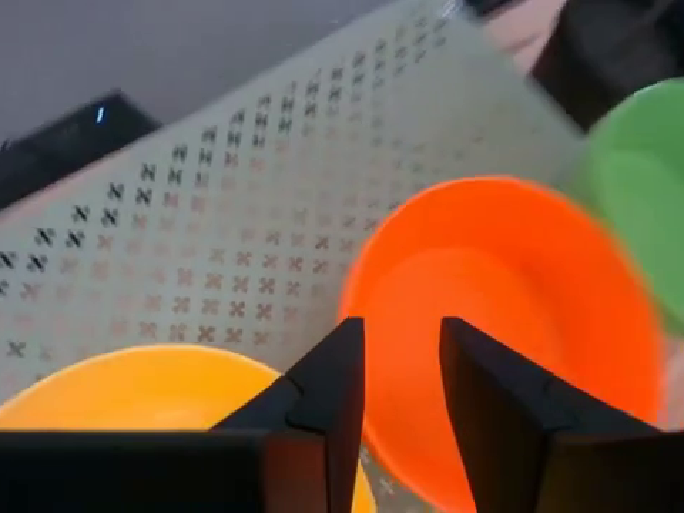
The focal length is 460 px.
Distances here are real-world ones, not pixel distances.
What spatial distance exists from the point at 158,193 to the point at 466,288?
0.135 meters

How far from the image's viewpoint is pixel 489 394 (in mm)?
75

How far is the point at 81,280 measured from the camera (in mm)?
187

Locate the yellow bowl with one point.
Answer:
(148, 392)

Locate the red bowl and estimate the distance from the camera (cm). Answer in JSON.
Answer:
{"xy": [517, 314], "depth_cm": 19.1}

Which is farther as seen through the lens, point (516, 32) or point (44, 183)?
point (516, 32)

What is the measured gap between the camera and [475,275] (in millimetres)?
193

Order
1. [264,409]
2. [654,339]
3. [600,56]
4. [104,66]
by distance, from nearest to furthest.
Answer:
[264,409] < [654,339] < [600,56] < [104,66]

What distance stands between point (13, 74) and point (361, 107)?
273mm

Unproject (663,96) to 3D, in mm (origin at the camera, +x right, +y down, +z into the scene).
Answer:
(152, -76, 210)

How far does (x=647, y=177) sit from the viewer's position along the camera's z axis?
0.747ft

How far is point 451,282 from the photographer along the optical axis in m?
0.191

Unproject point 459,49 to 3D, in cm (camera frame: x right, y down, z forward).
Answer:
(6.4, -11.3, 24.9)

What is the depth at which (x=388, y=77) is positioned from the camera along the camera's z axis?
0.774 feet

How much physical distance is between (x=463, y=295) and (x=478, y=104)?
0.369 feet

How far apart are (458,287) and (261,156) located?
0.106m

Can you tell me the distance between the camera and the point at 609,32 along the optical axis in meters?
0.327

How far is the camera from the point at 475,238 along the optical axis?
190mm

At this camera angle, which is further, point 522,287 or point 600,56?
point 600,56
